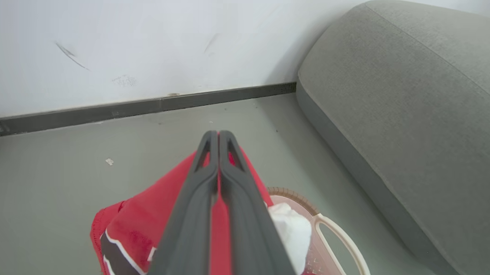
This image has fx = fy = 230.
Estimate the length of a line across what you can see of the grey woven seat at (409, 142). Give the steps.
Real span: about 51.5 cm
Opposite edges: (409, 2), (409, 249)
Apparent span = 249 - 2 = 247 px
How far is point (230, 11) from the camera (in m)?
0.444
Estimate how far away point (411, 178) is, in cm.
39.8
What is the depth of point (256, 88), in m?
0.679
